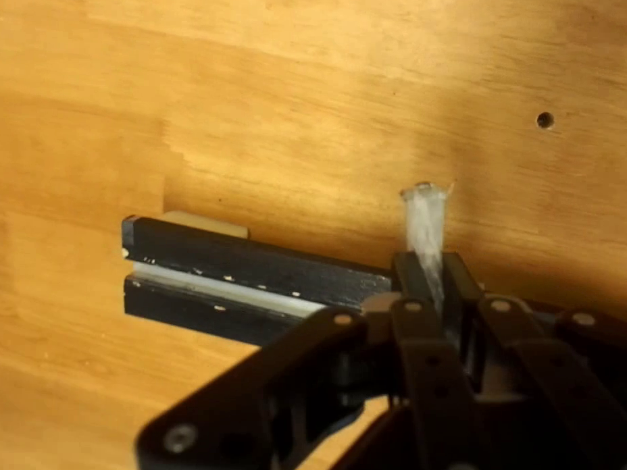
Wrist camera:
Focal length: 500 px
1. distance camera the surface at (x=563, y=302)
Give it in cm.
32.0 centimetres.
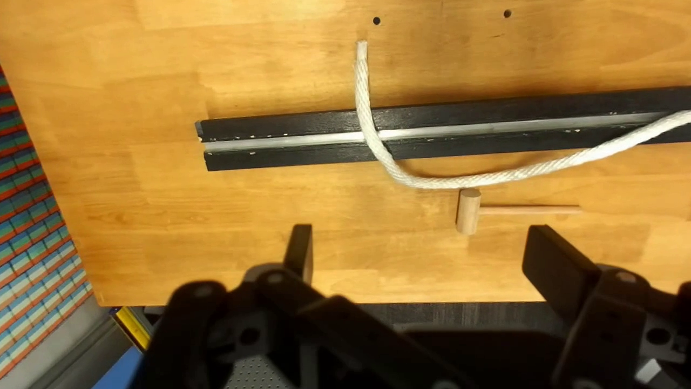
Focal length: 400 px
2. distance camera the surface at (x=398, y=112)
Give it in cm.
48.9 centimetres.
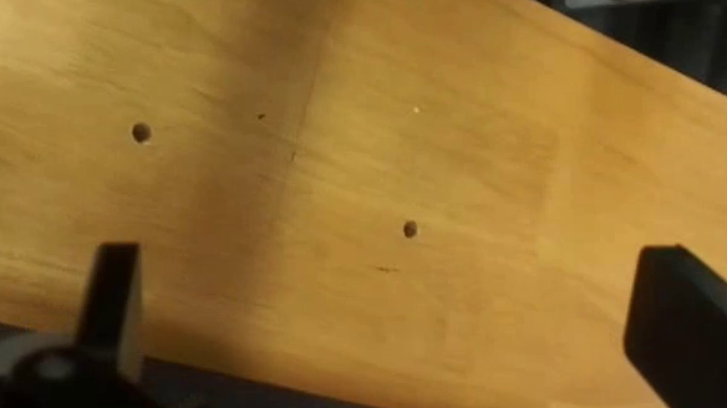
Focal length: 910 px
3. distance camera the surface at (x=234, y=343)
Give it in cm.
44.6 centimetres.
